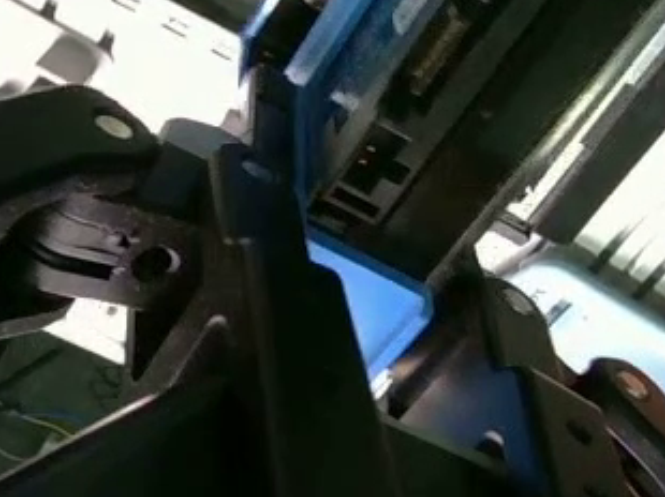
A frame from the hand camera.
closest to cam between the point at (397,168) and the point at (170,367)?
Comparing how far the point at (397,168) and the point at (170,367) are from the camera, the nearer is the point at (170,367).
If you measured from the camera, how much farther would the point at (638,356) be than the point at (1,268)?
Seen from the camera, the point at (638,356) lies further off than the point at (1,268) by about 49.5 centimetres.
Tell me the distance from the viewpoint to the point at (646,292).
In this image, the depth of the point at (646,292) is roughly 60.8 centimetres.
Out of the point at (114,472) and the point at (455,148), which one is the farther away?
Ranking the point at (114,472) and the point at (455,148) by depth, the farther comes out as the point at (455,148).
